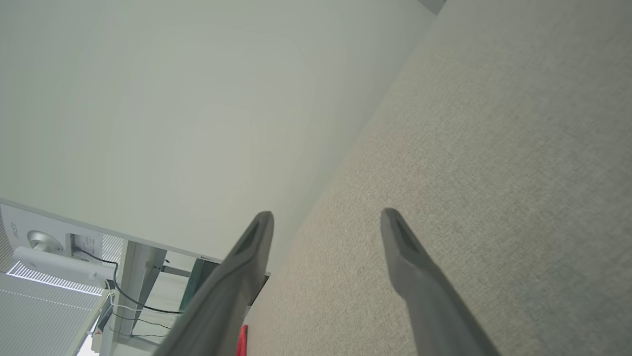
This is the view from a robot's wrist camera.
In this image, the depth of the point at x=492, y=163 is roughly 17.0 cm.
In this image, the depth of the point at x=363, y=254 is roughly 26.2 cm.
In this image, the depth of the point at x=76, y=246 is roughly 100.8 cm.
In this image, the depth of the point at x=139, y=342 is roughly 118.8 cm.
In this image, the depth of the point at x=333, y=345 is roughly 25.1 cm.
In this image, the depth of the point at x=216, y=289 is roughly 7.2 cm.
